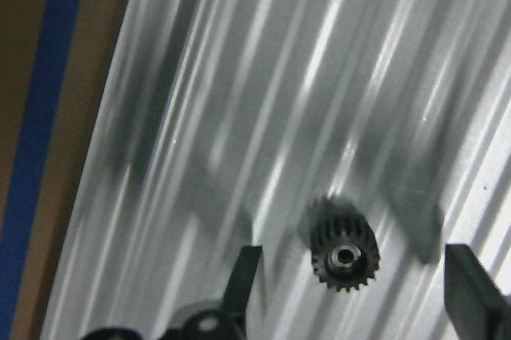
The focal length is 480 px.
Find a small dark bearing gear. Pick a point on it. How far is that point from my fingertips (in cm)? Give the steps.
Where the fingertips would meet: pixel (353, 270), depth ≈ 16.0 cm
Small dark bearing gear: pixel (343, 246), depth ≈ 14.9 cm
Forward = object depth − fingertip depth = 14.9 − 16.0 = -1.1 cm
Right of the fingertips ≈ -0.4 cm
Down from the fingertips ≈ -1.2 cm
Straight-line distance = √(forward² + right² + down²) = √((-1.1)² + (-0.4)² + (-1.2)²) = 1.7 cm
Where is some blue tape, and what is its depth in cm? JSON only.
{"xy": [59, 31], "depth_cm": 14.6}
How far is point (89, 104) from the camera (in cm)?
15.1
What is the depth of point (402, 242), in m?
0.16
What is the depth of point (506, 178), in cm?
15.5
